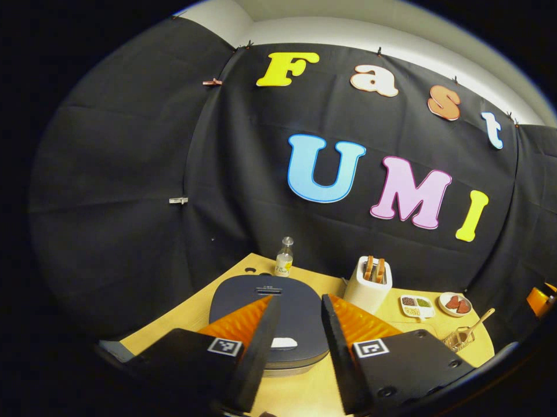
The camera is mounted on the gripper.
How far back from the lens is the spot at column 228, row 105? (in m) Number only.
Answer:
0.799
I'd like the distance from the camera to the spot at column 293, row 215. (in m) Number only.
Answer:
0.804
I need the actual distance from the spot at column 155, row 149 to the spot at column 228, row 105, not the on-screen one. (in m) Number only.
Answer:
0.441
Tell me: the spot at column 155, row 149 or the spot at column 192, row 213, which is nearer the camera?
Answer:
spot at column 155, row 149
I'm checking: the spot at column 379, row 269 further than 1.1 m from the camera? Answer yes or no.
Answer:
no
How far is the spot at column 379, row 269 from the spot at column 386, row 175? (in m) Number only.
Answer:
0.440
